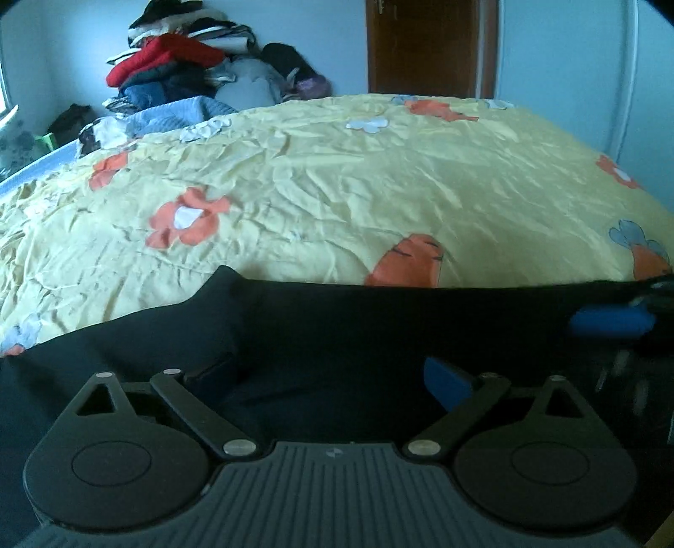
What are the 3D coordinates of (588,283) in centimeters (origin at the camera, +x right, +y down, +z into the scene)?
(17.9, 0.1, 16.7)

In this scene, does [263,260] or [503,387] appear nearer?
[503,387]

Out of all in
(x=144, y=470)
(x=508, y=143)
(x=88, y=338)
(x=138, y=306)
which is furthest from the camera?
(x=508, y=143)

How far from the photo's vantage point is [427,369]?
0.13 meters

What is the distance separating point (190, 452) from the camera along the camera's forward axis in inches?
2.15

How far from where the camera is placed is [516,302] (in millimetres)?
167

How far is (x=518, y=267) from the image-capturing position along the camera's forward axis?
0.653 ft

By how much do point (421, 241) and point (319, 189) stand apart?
0.12 m

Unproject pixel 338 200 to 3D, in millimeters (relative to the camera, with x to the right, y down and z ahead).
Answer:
(5, -73, 274)

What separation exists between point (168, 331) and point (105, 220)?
24.6 cm

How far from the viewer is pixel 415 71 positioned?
6.338ft

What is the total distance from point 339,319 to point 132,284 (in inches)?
6.80

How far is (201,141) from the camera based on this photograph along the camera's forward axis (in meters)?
0.44

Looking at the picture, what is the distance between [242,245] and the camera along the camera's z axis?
241mm

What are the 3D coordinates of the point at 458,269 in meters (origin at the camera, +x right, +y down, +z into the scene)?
(0.086, -0.009, 0.204)

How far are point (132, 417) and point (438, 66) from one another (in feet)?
8.66

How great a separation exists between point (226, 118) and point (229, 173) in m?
0.28

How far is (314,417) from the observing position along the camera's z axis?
5.25 inches

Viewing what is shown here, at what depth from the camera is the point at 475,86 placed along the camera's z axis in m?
1.97

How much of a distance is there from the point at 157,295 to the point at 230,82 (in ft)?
5.98

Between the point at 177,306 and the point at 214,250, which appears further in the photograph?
the point at 214,250

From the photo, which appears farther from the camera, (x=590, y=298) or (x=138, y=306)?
(x=138, y=306)

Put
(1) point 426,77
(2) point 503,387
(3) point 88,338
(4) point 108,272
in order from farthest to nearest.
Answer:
(1) point 426,77, (4) point 108,272, (3) point 88,338, (2) point 503,387
